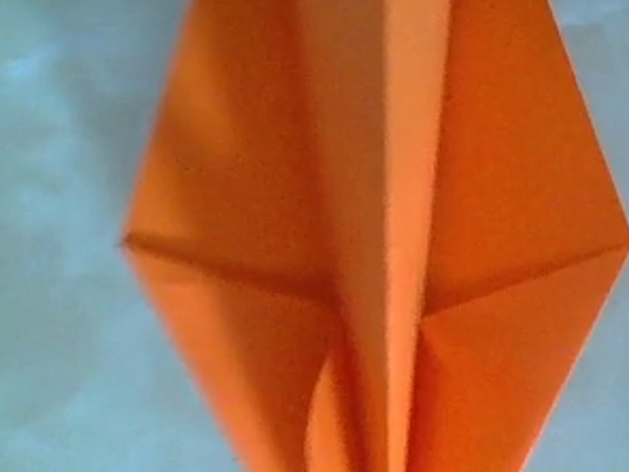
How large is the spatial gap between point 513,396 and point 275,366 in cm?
5.4

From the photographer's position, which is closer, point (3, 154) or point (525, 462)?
point (525, 462)

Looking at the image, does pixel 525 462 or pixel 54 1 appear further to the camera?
pixel 54 1

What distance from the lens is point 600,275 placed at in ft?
0.59

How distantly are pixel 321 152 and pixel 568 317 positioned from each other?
0.219 feet

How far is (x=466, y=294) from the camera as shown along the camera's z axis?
193 millimetres

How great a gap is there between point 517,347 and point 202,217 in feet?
0.25

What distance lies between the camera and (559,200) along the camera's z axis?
0.18 meters

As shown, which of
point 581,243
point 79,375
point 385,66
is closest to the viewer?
point 385,66

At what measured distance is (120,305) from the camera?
0.21 meters

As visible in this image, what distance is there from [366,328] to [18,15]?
11.0 centimetres

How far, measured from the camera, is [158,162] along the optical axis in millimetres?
184

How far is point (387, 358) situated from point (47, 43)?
0.11 m

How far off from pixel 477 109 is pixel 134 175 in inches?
3.23

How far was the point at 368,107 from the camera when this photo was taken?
0.16 meters

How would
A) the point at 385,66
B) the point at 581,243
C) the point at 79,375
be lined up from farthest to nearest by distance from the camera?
the point at 79,375 → the point at 581,243 → the point at 385,66

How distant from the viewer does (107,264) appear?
0.681 feet

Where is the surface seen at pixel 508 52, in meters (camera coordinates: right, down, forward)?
(0.045, -0.042, 0.192)

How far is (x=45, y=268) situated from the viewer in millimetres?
208

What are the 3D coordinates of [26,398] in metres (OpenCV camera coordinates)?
(-0.068, 0.039, 0.208)

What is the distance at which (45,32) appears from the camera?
0.21 m

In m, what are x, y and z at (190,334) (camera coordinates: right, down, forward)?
(-0.026, 0.021, 0.183)

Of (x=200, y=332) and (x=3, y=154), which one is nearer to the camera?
(x=200, y=332)
